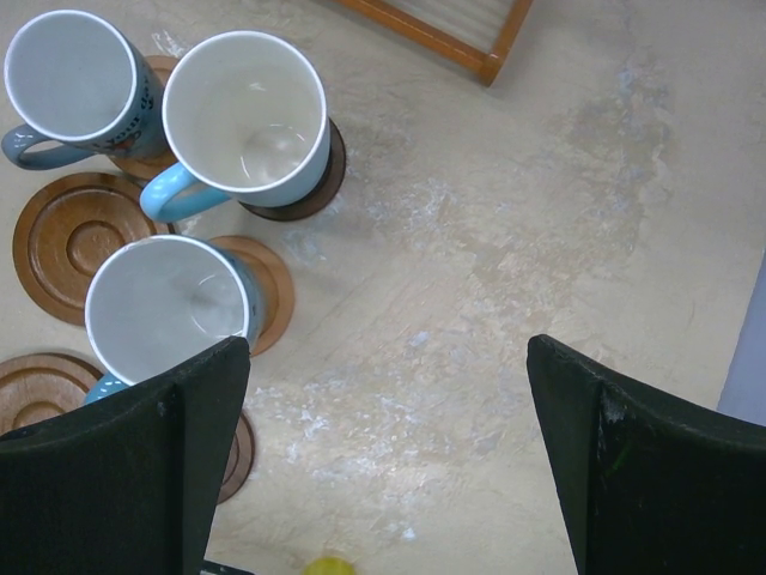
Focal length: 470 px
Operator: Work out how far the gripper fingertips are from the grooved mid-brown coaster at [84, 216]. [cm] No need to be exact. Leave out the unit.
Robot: 29
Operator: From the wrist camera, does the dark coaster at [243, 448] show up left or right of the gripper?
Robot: left
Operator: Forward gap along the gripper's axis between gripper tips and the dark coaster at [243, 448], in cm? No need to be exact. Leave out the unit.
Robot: 5
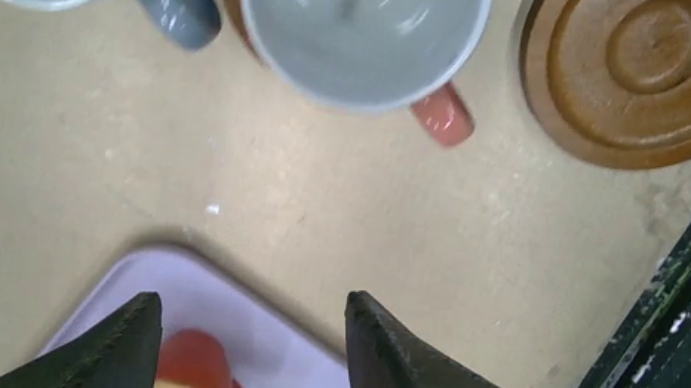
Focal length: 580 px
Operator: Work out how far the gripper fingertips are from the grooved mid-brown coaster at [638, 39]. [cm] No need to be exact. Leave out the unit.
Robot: 20
